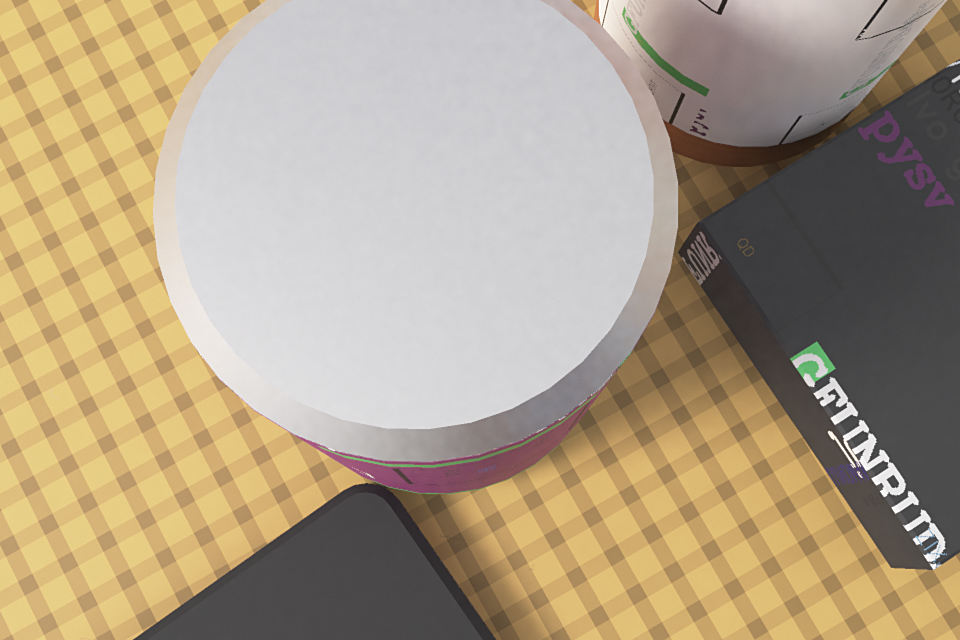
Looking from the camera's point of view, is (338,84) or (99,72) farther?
(99,72)

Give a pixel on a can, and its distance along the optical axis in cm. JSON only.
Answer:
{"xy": [417, 227], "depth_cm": 17.4}

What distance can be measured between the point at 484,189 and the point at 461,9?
1.04 inches

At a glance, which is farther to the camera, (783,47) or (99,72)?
(99,72)

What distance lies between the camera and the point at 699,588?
0.273 m

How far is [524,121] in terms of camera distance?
0.176m

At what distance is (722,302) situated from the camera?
27.5 centimetres

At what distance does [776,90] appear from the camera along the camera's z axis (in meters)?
0.241

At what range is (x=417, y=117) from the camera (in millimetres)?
176

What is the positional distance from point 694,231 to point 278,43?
115 millimetres

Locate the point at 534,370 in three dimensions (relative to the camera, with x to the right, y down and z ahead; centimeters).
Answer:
(0.7, 0.7, 17.0)

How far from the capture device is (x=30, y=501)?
276 millimetres

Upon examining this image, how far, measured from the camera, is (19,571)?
0.897 ft

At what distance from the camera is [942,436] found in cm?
25.1

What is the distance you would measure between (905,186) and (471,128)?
0.399ft

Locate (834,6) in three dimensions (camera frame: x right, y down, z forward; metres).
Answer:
(0.057, -0.050, 0.204)

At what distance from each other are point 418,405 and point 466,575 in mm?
113

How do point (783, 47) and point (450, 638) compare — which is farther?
point (450, 638)
